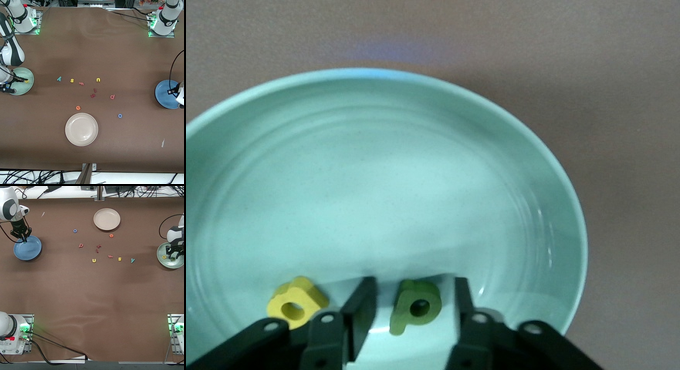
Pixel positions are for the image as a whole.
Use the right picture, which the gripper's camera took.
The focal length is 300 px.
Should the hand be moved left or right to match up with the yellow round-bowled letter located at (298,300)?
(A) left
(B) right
A

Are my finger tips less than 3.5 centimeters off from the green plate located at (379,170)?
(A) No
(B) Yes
A

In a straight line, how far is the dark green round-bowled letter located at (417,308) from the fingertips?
7 millimeters

